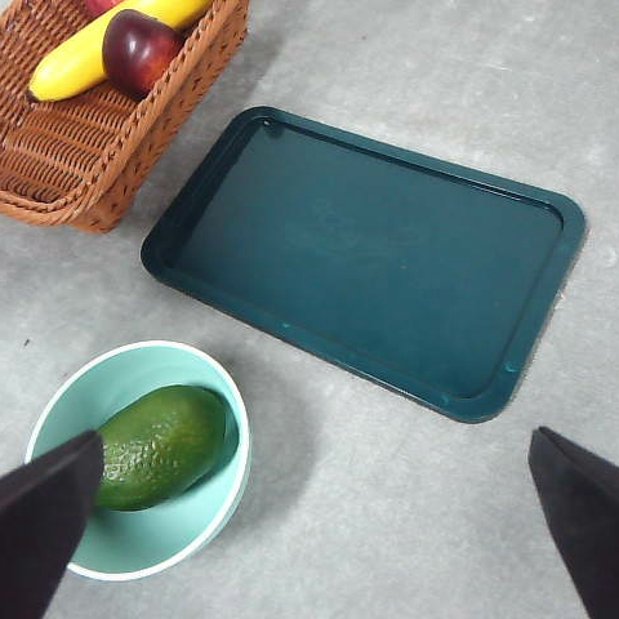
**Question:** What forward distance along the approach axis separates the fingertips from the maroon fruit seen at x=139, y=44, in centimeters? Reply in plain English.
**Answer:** Measured along the approach axis, the fingertips are short of the maroon fruit seen at x=139, y=44 by 35.7 centimeters.

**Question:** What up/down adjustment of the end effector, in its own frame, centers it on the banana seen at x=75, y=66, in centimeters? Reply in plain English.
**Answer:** The up/down offset of the banana seen at x=75, y=66 from the tool axis, in the tool frame, is 8.3 centimeters up.

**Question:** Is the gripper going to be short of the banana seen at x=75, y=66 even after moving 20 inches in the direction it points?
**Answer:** no

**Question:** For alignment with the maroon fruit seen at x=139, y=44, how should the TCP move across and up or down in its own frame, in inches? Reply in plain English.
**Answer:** The sideways and vertical offset from the gripper's axis to the maroon fruit seen at x=139, y=44 is 5.0 inches left and 3.8 inches up.

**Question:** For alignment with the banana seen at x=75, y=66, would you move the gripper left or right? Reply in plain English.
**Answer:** To line up with the banana seen at x=75, y=66, the gripper must shift left.

